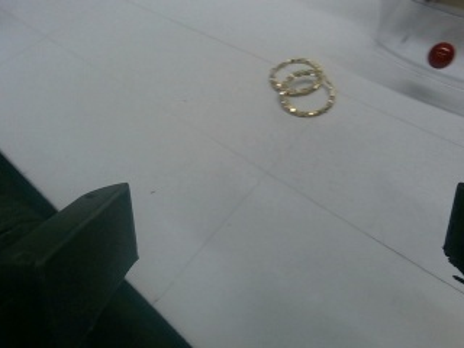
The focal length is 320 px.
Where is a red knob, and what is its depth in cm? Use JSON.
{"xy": [441, 55], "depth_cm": 21.1}
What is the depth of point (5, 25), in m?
0.35
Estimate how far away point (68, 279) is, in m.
0.06
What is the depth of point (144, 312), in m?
0.18
